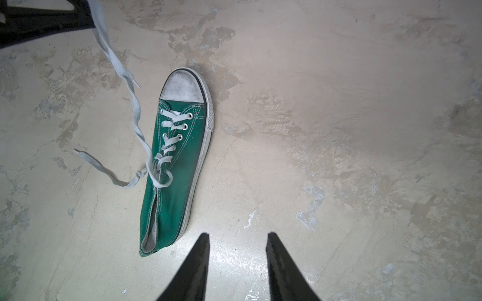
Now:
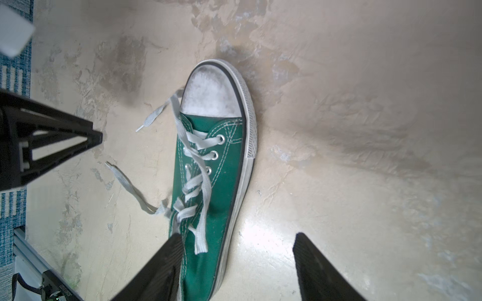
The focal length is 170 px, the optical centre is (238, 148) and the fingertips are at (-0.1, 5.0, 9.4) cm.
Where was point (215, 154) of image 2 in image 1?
[185, 126]
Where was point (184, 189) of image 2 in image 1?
[163, 147]
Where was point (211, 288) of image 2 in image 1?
[179, 226]
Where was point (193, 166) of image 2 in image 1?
[169, 132]
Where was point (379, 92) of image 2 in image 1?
[278, 93]
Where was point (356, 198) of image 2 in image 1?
[270, 151]
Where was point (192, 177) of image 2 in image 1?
[169, 138]
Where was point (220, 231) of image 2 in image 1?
[187, 179]
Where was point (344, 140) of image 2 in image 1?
[263, 119]
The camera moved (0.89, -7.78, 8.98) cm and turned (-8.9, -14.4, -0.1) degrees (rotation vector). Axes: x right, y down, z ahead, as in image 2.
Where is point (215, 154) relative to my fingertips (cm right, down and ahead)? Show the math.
Same point in image 1: (185, 126)
Lens distortion: small
With the camera's turn undone = (185, 126) rotated by (8.9, 14.4, 0.1) degrees = (229, 100)
Disparity in y = 100 - 154 = -54 px
Pixels from centre = 100 - 148 = -48 px
Depth = (focal length * move down - pixels from centre * move ahead) / disparity = (170 * (-7.78) - (-48) * 8.98) / (-54) = (-1322.6 - (-431.04)) / (-54) = -891.56 / (-54) = 16.5 cm
Right of the camera = (x - centre x) * depth / focal length = (215 - 238) * 16.5 / 170 = -2.2 cm
Down from the camera = (y - centre y) * depth / focal length = (154 - 148) * 16.5 / 170 = 0.6 cm
Offset = (right, down, depth) - fingertips = (-2.2, 0.6, 16.5) - (-0.1, 5.0, 9.4) = (-2.1, -4.4, 7.1) cm
Would the fingertips close on that exact spot? no
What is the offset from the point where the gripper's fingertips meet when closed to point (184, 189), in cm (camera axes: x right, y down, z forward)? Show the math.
Same point in image 1: (163, 147)
Lens distortion: small
With the camera's turn undone = (163, 147) rotated by (8.9, 14.4, 0.1) degrees = (209, 121)
Disparity in y = 121 - 189 = -68 px
Pixels from centre = 121 - 148 = -27 px
Depth = (focal length * move down - pixels from centre * move ahead) / disparity = (170 * (-7.78) - (-27) * 8.98) / (-68) = (-1322.6 - (-242.46)) / (-68) = -1080.14 / (-68) = 15.9 cm
Right of the camera ~ -5.0 cm
Down from the camera ~ 3.6 cm
Offset = (right, down, depth) - fingertips = (-5.0, 3.6, 15.9) - (-0.1, 5.0, 9.4) = (-4.9, -1.4, 6.5) cm
Would the fingertips close on that exact spot? no
